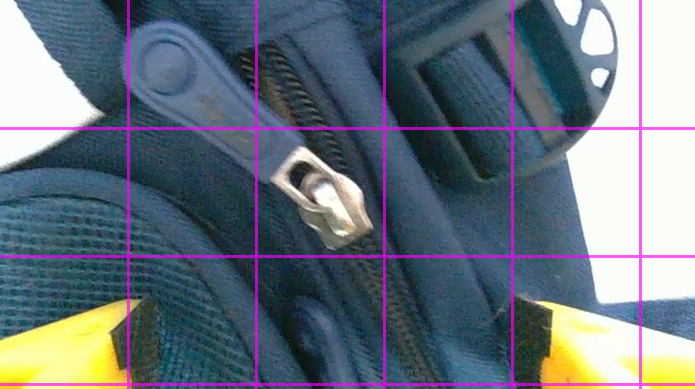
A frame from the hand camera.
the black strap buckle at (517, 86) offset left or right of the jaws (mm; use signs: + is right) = 35
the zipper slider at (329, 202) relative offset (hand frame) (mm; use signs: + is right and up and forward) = [-1, 25, 4]
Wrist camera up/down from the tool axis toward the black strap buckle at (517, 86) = up
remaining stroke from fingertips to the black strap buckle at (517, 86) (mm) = 24
